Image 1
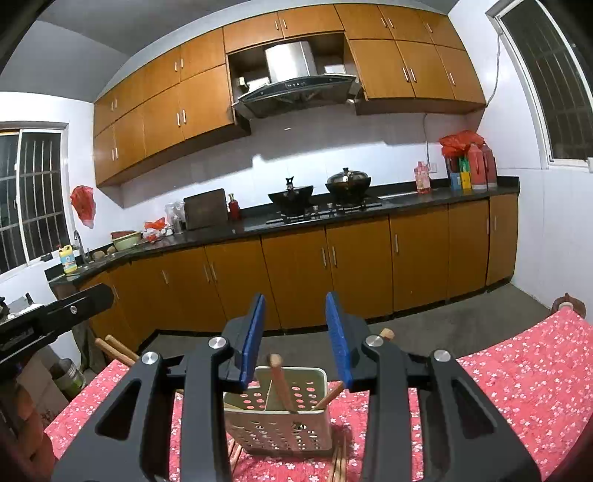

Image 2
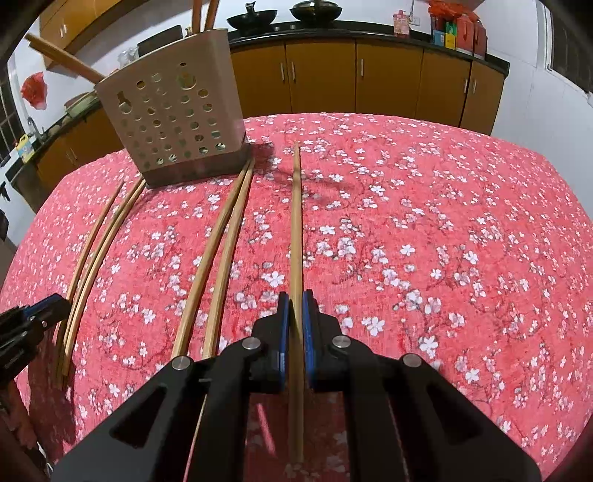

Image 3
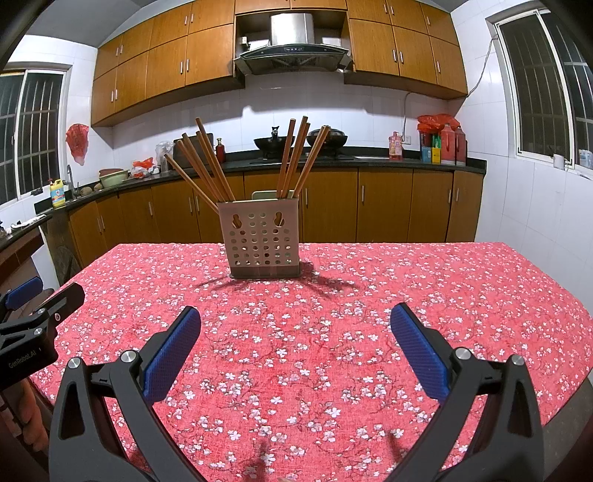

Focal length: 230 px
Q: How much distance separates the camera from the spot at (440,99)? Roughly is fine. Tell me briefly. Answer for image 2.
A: Roughly 1.0m.
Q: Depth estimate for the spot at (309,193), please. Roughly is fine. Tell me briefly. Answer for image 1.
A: Roughly 1.5m from the viewpoint.
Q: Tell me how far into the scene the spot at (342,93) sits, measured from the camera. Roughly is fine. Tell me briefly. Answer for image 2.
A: Somewhere near 1.1m.
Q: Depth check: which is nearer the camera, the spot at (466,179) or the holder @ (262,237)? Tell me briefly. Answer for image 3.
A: The holder @ (262,237) is the nearer one.
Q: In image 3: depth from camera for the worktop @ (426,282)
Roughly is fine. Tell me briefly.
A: It's about 0.4m away.
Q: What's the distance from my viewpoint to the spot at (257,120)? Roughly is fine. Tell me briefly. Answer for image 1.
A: Close to 1.7m.
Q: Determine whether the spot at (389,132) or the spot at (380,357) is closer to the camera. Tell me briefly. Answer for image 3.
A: The spot at (380,357) is closest.
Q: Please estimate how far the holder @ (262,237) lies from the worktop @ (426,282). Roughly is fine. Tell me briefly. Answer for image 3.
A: Best guess: 0.3m.
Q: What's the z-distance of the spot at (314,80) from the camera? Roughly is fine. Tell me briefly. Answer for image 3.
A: It's roughly 1.6m from the lens.
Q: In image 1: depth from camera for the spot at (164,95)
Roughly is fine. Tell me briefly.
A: Somewhere near 1.3m.
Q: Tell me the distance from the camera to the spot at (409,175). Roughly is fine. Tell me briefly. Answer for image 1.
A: Around 1.7m.
